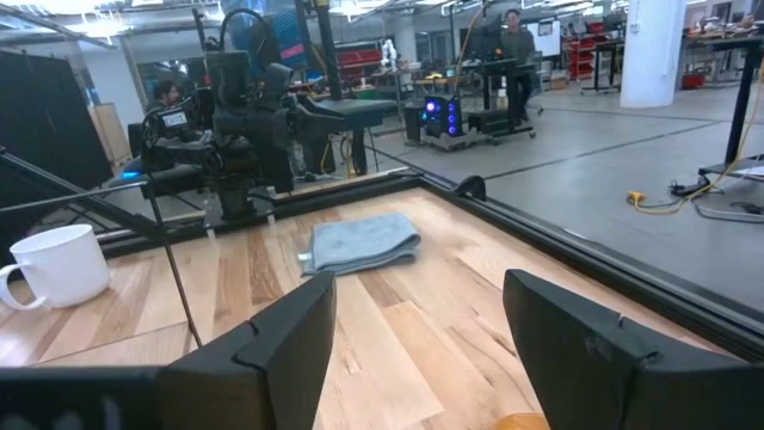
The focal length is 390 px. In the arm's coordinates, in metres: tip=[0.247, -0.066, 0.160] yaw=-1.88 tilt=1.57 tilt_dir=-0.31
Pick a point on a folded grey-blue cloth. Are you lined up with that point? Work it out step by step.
Folded grey-blue cloth: pixel (357, 243)
Where the gripper would land if lowered vertically: below the picture
Error right in the picture ≈ -0.062 m
Error up in the picture ≈ 0.408 m
Picture right, in the arm's axes = (cos(yaw), sin(yaw)) = (cos(-1.88), sin(-1.88)) = (-0.304, -0.953)
Picture up, in the arm's axes = (-sin(yaw), cos(yaw)) = (0.953, -0.304)
Move = error right * picture right + error up * picture up = -0.062 * (-0.304, -0.953) + 0.408 * (0.953, -0.304) = (0.408, -0.065) m
Target = tip + move = (0.247, -0.066) + (0.408, -0.065) = (0.655, -0.131) m
Distance to move = sqrt(0.408^2 + (-0.065)^2) = 0.413 m
Lined up (within 0.02 m)? 0.413 >= 0.02, so no
